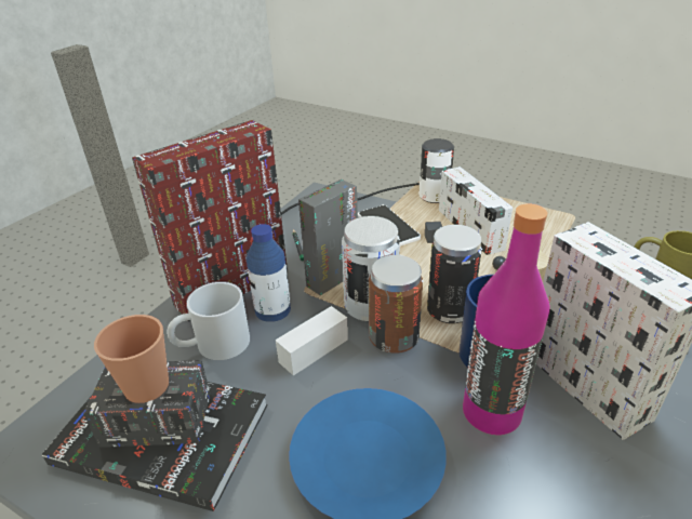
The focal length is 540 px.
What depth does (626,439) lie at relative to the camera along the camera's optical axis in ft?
2.17

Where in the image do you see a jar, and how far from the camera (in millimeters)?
(452, 270), 774 millimeters

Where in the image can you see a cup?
(141,369)

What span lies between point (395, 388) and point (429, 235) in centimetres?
36.4

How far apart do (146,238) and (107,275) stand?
320 mm

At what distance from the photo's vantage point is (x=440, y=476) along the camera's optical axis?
608mm

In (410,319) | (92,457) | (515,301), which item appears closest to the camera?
(515,301)

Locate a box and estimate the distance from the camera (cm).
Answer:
[152, 416], 62.0 cm

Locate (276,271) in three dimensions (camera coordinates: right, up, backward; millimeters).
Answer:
(-105, -19, -807)

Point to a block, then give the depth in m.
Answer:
(311, 340), 0.758 m

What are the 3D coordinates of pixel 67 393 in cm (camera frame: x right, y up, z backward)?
(-38.8, -18.6, -75.0)

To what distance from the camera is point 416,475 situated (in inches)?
24.50

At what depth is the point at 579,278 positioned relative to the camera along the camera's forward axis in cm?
64.5

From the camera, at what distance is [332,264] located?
0.89m

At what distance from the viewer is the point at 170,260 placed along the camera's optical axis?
0.80m

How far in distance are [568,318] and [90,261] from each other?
8.029 feet

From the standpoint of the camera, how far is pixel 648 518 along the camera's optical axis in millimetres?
582

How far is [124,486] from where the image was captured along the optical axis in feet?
2.07

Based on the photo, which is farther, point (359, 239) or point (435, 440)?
point (359, 239)

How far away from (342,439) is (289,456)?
72 millimetres

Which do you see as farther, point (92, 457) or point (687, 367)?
point (687, 367)
